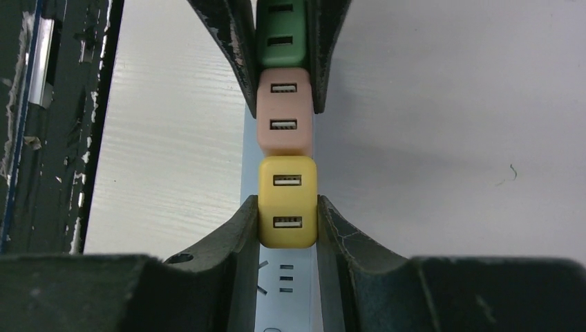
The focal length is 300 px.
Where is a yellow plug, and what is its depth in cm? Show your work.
Pixel: (287, 176)
Endpoints: (287, 156), (287, 247)
Size in the image = 247 - 156 = 91 px
Real size ≈ 3.8 cm
Depth = focal length * real size / size in the image = 300 * 3.8 / 91 = 12.5 cm
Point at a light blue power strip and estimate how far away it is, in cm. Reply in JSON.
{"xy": [285, 304], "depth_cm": 16.8}
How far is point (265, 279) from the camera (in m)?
0.166
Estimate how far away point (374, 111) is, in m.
0.214
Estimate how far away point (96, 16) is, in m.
0.236
